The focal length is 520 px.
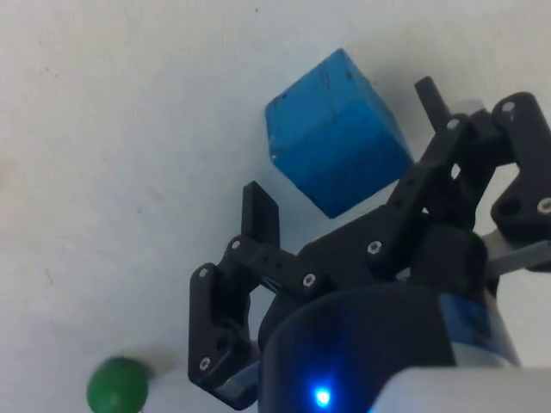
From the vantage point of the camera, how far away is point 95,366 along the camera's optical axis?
0.406m

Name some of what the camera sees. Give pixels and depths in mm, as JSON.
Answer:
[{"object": "green ball", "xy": [118, 387], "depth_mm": 377}, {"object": "blue cube", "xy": [337, 130], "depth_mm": 227}]

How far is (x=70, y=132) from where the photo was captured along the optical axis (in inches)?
10.72

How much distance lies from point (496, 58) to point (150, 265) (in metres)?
0.234

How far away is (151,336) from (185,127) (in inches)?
7.18

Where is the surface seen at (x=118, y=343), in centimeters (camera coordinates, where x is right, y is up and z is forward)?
(-11.8, -9.5, 39.0)

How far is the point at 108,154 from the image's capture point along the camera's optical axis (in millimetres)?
283

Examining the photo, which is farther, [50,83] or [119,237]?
[119,237]

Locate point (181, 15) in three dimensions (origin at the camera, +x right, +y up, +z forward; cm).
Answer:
(-4.3, 9.1, 23.8)

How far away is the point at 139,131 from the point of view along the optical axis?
0.275 metres

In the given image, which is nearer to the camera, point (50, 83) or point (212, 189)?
point (50, 83)

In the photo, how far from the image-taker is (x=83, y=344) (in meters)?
0.388

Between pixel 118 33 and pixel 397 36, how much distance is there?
131mm

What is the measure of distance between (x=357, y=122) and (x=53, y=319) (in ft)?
0.861

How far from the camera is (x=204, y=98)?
266 mm

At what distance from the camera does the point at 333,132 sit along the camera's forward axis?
0.227 meters

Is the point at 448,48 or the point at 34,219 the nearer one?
the point at 448,48

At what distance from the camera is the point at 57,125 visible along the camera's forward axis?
26.9cm
